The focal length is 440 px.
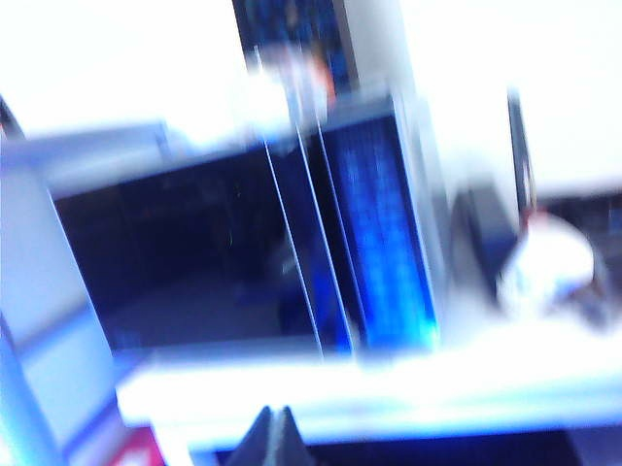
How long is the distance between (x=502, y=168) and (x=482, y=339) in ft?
1.465

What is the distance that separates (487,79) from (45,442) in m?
0.893

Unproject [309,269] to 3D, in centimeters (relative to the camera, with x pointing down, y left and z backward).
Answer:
(4.0, 0.7, -46.7)

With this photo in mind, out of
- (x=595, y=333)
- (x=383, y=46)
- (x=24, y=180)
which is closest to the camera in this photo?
(x=595, y=333)

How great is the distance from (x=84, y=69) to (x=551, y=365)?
4.024 feet

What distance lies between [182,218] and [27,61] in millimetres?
1011

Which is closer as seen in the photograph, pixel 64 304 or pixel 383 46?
pixel 64 304

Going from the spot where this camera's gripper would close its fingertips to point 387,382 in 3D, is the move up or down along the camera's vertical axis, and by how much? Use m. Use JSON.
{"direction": "down", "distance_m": 0.133}

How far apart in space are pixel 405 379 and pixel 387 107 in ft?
0.958

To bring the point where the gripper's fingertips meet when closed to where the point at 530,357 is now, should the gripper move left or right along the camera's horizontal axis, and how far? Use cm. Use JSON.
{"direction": "right", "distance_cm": 22.4}

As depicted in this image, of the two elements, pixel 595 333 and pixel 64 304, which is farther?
pixel 64 304

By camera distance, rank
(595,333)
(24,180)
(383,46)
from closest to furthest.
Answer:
(595,333) < (24,180) < (383,46)

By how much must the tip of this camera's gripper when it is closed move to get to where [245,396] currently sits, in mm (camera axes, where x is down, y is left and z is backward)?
(166, 79, -449)

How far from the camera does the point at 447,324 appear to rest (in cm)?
52.1

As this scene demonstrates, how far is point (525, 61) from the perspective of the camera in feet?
2.506

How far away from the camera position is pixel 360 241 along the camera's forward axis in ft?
1.484

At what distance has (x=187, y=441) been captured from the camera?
59.0 centimetres

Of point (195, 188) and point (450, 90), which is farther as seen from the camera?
point (450, 90)

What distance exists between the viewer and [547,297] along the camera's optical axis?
1.557 feet

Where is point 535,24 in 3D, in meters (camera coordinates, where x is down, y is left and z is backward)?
(-0.347, -0.366, -0.743)

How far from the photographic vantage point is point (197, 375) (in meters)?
0.582

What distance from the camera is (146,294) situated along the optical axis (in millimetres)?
561

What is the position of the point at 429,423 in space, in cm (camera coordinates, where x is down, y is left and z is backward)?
(21.7, -12.7, -50.1)

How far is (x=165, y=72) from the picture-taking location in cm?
110.4

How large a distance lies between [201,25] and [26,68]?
1.728 feet

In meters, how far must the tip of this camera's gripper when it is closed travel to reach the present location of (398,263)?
0.363

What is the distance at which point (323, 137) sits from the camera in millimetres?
432
